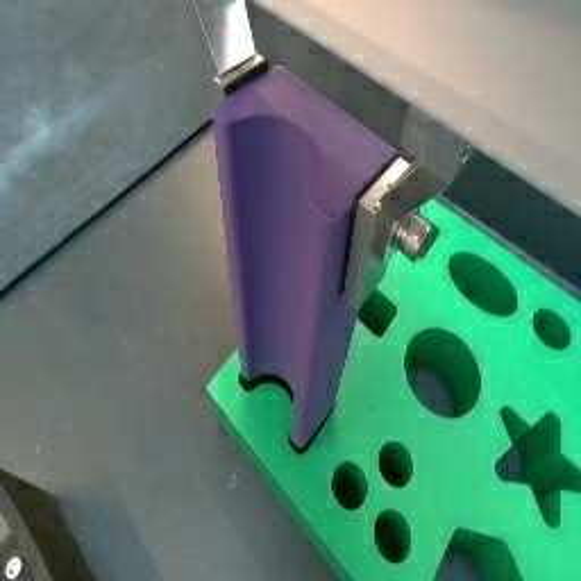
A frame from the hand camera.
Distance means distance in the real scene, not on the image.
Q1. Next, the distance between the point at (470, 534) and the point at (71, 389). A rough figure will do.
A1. ~315 millimeters

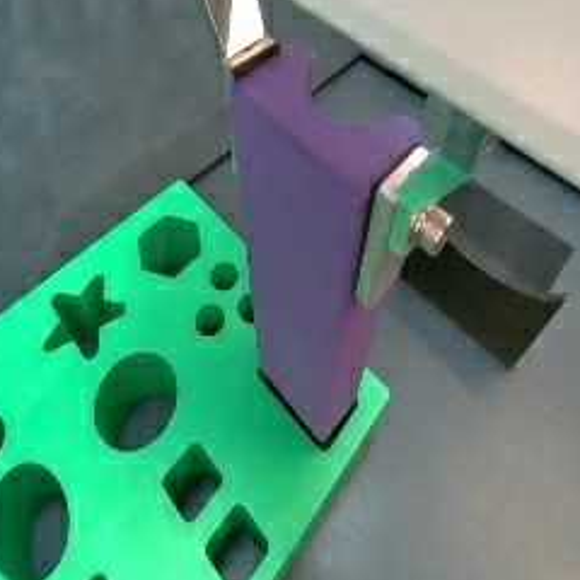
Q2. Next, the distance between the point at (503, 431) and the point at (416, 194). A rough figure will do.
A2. ~260 millimeters

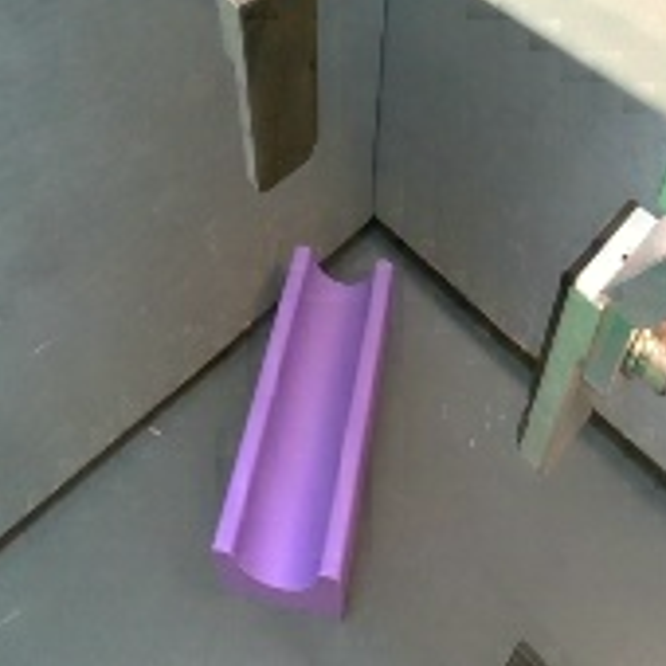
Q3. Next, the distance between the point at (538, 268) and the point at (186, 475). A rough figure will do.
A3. ~215 millimeters

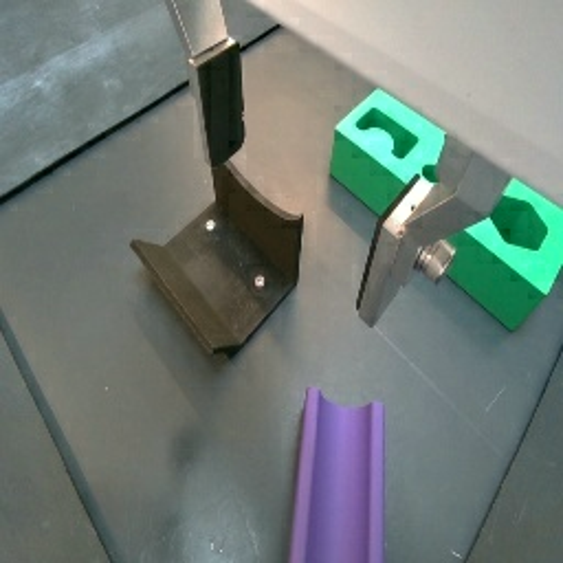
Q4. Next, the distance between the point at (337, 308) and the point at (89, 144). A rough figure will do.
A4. ~341 millimeters

